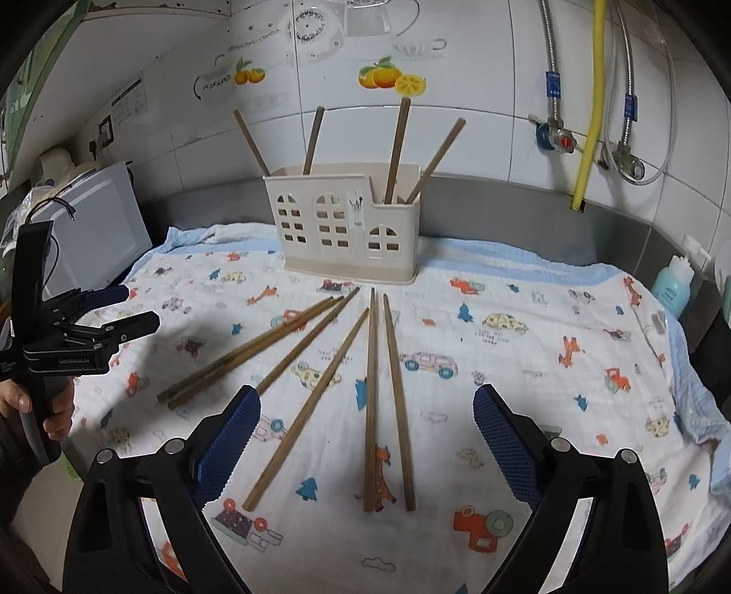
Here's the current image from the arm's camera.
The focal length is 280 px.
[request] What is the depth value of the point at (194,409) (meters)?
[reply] 0.227 metres
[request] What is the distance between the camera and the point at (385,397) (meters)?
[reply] 0.234 metres
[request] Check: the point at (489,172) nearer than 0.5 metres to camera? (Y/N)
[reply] Y
